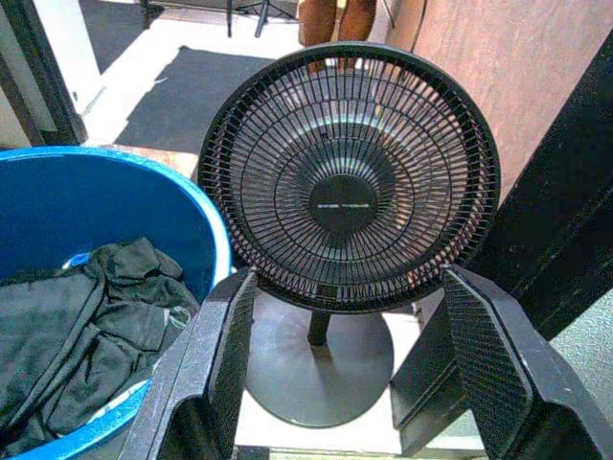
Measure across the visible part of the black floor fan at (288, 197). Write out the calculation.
True size ≈ 32.8 cm
Edge pixels: (204, 142), (431, 290)
Size in the image = √((431 - 204)² + (290 - 142)²) = 271 px
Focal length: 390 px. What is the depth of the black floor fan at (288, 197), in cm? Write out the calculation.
Distance = focal length × true size / size in the image = 390 × 32.8 / 271 = 47.2 cm
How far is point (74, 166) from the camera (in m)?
0.397
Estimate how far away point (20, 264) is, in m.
0.432
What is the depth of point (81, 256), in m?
0.469
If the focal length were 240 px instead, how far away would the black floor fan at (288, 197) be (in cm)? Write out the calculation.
Distance = focal length × true size / size in the image = 240 × 32.8 / 271 = 29.0 cm
